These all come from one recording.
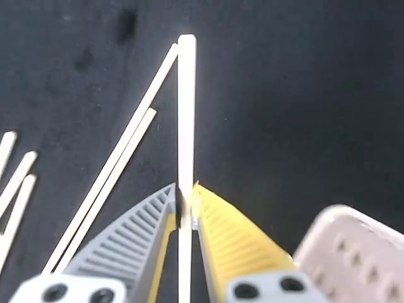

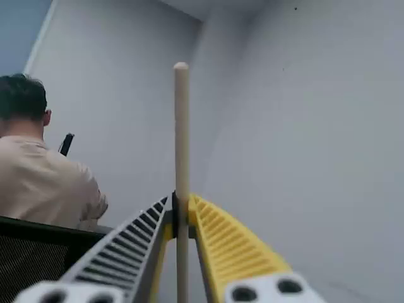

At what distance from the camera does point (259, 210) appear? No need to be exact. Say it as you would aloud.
one hundred twenty-one centimetres
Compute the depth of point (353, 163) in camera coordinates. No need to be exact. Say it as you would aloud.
eighty-eight centimetres
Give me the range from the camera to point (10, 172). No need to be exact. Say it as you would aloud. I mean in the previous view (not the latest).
twenty centimetres
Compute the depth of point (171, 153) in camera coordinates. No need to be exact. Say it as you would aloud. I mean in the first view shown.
twenty centimetres
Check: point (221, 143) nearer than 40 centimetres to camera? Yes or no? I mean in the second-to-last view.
yes
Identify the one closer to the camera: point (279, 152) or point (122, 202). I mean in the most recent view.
point (279, 152)
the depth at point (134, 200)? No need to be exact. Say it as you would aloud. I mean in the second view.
one hundred eighty-nine centimetres
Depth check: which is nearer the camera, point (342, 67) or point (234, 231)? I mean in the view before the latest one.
point (234, 231)
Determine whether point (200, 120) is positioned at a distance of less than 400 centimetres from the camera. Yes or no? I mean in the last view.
yes
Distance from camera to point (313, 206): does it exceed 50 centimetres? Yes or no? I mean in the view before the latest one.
no
